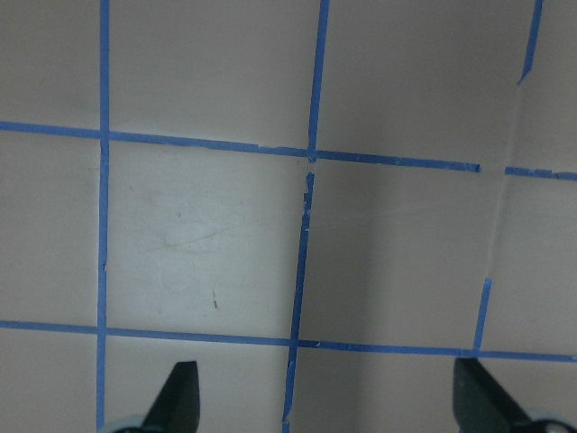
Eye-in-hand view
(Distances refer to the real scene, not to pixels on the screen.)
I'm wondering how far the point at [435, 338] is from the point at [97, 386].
17.3 inches.
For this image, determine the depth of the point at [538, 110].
19.6 inches.
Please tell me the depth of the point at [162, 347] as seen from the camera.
20.5 inches.
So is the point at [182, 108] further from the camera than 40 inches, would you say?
No.
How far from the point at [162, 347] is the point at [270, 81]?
13.8 inches.
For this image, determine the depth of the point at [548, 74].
19.3 inches.
